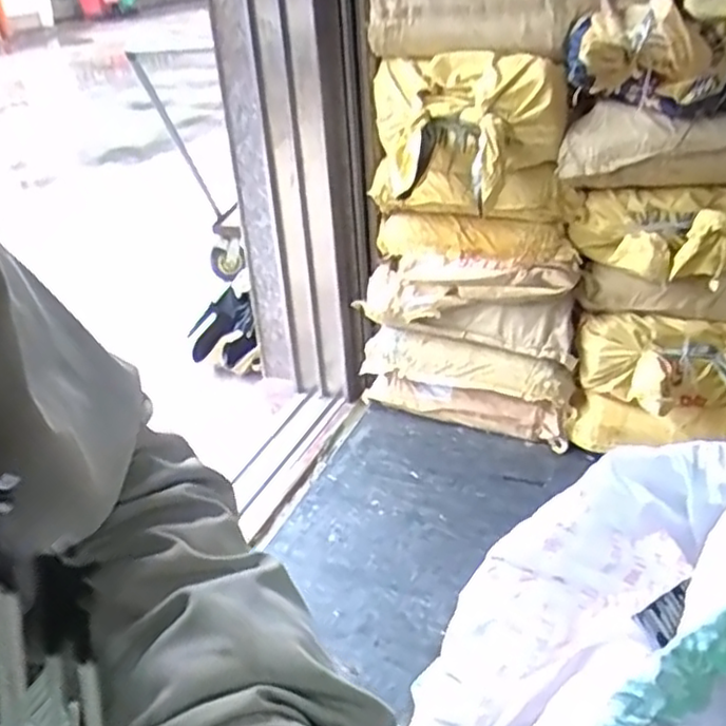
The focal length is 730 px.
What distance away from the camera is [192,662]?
0.24m

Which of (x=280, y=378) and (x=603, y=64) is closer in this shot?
(x=603, y=64)

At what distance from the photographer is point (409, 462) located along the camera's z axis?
166.7cm

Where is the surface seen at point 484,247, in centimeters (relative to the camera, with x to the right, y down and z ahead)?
(26.1, -24.7, 156.9)

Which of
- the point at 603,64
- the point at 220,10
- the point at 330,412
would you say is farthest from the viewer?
the point at 330,412

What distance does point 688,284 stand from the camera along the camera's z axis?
1.35 metres

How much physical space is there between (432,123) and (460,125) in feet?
0.23

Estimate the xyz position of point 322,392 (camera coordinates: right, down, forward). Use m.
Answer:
(-0.105, 0.075, 1.899)

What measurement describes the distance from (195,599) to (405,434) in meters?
1.52

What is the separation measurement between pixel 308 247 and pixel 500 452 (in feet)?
2.16

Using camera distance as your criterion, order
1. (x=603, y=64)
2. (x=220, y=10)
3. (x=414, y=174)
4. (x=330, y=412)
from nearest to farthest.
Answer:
(x=603, y=64)
(x=414, y=174)
(x=220, y=10)
(x=330, y=412)

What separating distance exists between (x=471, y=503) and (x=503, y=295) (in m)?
0.44

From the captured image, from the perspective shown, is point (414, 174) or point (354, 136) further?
point (354, 136)

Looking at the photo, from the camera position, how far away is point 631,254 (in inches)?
54.08

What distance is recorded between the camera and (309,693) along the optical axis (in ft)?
0.81

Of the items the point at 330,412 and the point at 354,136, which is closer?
the point at 354,136

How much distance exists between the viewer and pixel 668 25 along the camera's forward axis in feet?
3.93

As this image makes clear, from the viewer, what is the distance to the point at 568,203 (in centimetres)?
150.0

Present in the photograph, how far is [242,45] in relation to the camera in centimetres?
159.0

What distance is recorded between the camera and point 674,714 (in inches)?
15.38

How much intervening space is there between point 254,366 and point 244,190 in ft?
1.79

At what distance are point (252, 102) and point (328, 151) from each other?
0.682 ft

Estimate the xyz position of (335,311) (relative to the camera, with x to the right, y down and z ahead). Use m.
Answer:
(-0.069, -0.127, 1.815)
